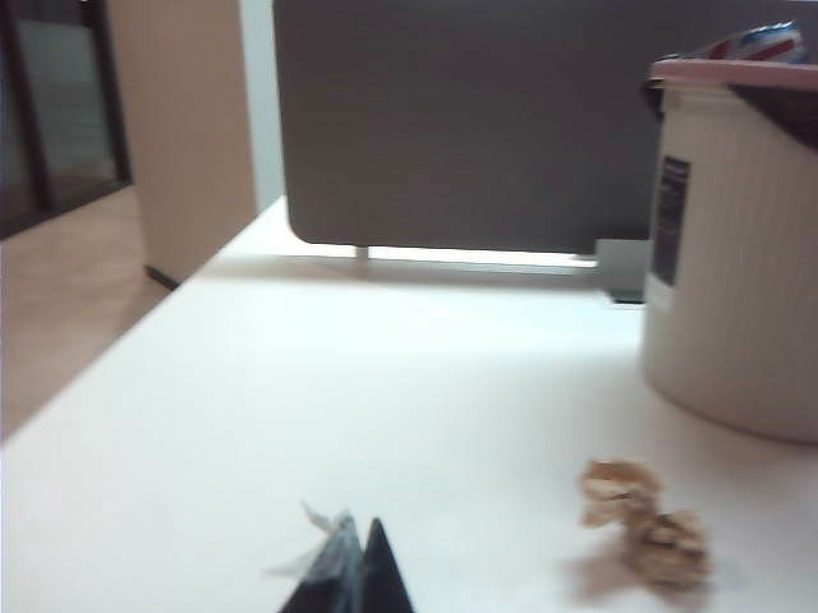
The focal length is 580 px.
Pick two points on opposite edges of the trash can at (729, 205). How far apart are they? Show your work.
True span ≈ 30.5 cm
Opposite edges: (729, 37), (729, 427)
Span in the image = 427 − 37 = 390 px
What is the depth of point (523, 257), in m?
0.839
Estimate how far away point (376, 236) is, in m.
0.787
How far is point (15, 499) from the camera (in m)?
0.359
